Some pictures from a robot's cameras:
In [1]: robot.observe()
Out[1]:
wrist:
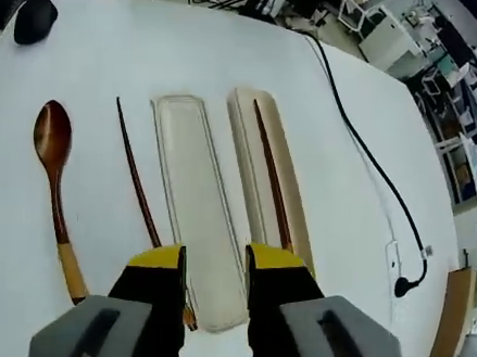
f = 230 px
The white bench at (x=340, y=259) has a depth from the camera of 10.2 inches.
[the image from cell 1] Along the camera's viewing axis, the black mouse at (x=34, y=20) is 5.8 inches out.
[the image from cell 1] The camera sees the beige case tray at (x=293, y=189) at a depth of 9.1 inches.
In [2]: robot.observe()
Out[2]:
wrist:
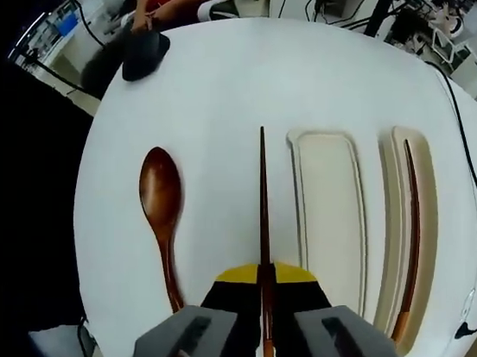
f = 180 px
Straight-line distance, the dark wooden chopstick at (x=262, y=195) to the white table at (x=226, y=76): 5.0 inches.
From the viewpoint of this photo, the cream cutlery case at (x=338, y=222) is 4.7 inches away.
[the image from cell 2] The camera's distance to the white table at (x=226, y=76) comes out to 6.5 inches.
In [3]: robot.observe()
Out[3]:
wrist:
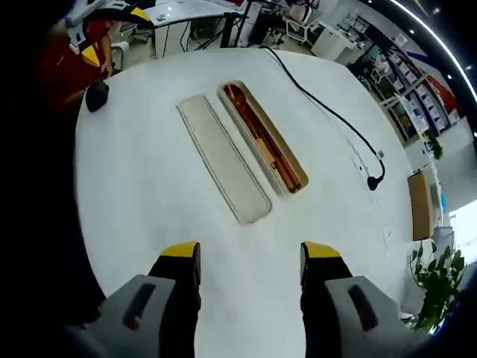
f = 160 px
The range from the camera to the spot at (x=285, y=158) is 9.8 inches.
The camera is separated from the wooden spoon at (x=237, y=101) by 10.3 inches.
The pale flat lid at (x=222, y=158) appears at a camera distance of 9.2 inches.
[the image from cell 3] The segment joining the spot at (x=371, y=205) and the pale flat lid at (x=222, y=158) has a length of 14.1 inches.
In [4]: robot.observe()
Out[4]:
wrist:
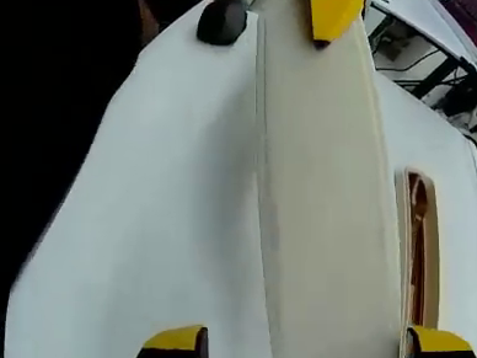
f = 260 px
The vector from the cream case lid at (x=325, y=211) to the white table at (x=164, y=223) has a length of 5.4 inches.
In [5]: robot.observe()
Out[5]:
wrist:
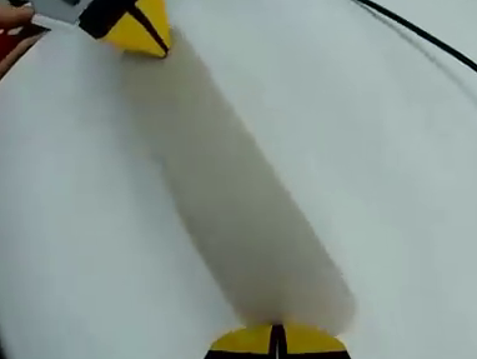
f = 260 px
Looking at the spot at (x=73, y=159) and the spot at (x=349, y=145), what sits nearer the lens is the spot at (x=349, y=145).
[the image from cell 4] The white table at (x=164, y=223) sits 7.5 inches from the camera.
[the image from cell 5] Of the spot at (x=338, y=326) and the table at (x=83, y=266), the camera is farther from the table at (x=83, y=266).
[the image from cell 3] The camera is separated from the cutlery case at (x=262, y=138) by 9.9 inches.
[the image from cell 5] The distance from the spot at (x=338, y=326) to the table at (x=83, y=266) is 7.1 inches.
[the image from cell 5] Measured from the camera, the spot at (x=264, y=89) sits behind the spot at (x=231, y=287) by 1.3 inches.
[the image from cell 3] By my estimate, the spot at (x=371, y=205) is 11.4 inches from the camera.
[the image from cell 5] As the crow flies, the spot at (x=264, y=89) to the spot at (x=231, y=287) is 5.2 inches.
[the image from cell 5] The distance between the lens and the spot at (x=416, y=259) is 5.3 inches.
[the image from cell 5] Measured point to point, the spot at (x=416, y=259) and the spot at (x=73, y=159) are 10.4 inches apart.
